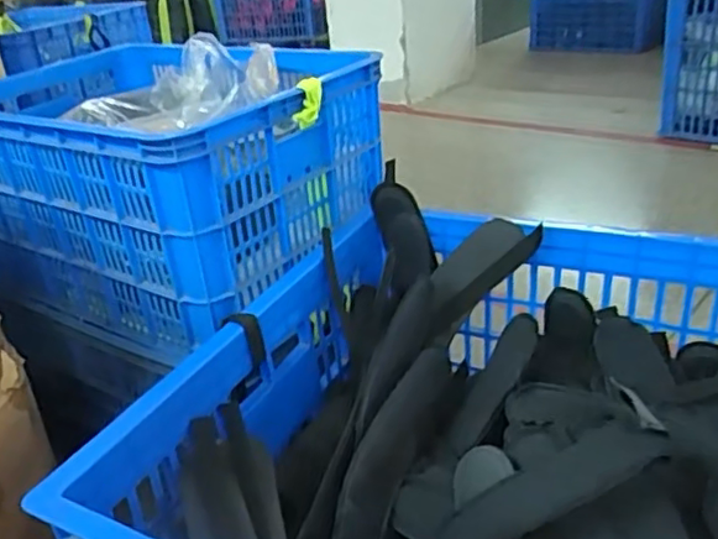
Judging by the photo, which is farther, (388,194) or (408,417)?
(388,194)

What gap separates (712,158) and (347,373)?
160.3 cm

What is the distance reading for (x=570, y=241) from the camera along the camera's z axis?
880mm

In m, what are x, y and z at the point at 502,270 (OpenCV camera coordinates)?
(0.177, 0.001, 0.909)

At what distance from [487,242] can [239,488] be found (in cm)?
43.4

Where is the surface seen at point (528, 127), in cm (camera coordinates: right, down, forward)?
(56.1, -47.2, 245.0)

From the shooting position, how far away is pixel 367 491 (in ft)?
2.488

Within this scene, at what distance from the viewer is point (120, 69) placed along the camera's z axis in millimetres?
1281

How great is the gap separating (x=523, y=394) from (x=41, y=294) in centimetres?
72.0

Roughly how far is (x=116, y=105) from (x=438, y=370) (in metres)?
0.590

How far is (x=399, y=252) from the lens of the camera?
0.892 metres

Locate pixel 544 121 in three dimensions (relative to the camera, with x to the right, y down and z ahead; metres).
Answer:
(0.610, -0.488, 2.433)

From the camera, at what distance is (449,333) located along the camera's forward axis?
94.2 cm

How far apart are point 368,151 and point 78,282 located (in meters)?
0.448

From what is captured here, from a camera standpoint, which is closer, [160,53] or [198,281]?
[198,281]

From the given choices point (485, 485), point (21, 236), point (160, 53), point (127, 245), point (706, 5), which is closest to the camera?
point (485, 485)

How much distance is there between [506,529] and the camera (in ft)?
2.094

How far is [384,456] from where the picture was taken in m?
0.785

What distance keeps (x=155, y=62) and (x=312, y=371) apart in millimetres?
682

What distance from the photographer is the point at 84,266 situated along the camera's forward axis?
0.964 meters

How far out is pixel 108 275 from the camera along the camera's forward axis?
93.6 centimetres

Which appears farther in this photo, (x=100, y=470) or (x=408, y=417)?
(x=408, y=417)

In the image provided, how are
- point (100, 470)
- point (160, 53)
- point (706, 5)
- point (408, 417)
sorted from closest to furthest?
point (100, 470) → point (408, 417) → point (160, 53) → point (706, 5)
